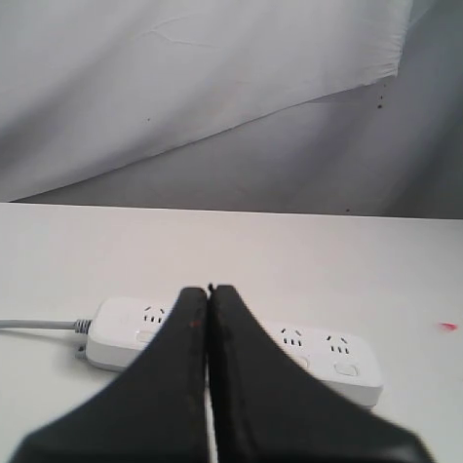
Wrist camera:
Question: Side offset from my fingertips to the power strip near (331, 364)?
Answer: It's 10.5 cm to the right.

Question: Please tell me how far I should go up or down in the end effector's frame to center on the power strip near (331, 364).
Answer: Looks like 18.6 cm down.

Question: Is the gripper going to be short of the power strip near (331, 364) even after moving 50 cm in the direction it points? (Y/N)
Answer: N.

